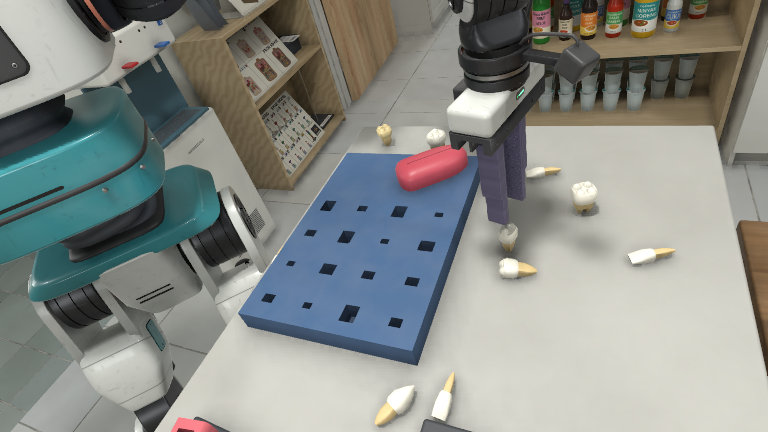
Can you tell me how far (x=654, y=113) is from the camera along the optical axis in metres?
1.873

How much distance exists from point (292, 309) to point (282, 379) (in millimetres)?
85

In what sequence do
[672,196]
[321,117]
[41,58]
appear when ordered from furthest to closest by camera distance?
[321,117]
[672,196]
[41,58]

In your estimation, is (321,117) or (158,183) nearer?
(158,183)

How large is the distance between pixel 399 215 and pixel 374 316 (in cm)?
20.1

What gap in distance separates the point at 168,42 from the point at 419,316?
1.311m

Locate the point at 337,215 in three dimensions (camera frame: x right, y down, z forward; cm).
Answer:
(-7.2, -0.1, 70.2)

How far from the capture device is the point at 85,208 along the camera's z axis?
0.589 m

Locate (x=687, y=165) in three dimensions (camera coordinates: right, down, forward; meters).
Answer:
(0.438, -0.073, 0.651)

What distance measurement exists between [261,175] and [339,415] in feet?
6.148

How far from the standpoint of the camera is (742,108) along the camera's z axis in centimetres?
155.6

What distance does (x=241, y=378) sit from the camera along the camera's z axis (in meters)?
0.560

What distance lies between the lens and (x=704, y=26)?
164.5 centimetres

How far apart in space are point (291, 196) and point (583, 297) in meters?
1.812

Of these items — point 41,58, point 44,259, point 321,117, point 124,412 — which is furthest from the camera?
point 321,117

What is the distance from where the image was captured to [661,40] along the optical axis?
1642 mm

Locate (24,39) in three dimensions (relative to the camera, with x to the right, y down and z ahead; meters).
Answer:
(-0.371, -0.182, 0.466)

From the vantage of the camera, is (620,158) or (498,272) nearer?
(498,272)

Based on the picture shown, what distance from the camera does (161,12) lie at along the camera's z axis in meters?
0.551

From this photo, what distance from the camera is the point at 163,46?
1395 mm

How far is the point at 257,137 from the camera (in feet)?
6.731

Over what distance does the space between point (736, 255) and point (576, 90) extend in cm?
177.5
